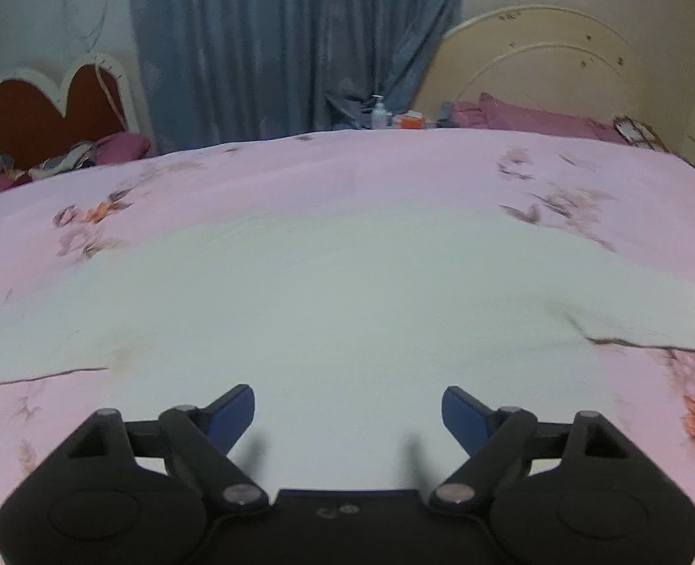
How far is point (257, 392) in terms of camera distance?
0.223m

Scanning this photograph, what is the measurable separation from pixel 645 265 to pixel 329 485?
404 mm

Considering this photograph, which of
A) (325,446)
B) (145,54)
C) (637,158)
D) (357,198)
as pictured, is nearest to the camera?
(325,446)

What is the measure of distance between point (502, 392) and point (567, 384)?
56 mm

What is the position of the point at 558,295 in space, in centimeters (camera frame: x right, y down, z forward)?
(18.8, 0.9, 28.3)

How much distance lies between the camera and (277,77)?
1.309 metres

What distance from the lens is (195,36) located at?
111.8cm

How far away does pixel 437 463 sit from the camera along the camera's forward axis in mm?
189

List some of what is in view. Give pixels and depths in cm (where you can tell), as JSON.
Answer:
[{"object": "cream headboard", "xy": [543, 67], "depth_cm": 133.4}, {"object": "white cloth", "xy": [349, 296], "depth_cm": 28.3}, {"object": "pink floral bedsheet", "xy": [310, 169], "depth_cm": 42.4}, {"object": "box", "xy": [412, 123]}, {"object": "red heart-shaped headboard", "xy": [48, 111]}]

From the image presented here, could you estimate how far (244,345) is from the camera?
0.248 metres

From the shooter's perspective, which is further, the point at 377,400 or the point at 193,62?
the point at 193,62

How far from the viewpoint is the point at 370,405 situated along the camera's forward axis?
0.217 metres

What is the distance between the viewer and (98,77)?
1.129 metres

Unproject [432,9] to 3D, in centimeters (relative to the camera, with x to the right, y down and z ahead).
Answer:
(34.2, -113.6, 114.7)

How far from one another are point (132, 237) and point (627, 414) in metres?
0.488

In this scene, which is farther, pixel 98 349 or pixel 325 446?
pixel 98 349

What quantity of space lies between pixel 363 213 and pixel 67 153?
65.20 inches

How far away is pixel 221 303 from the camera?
274mm
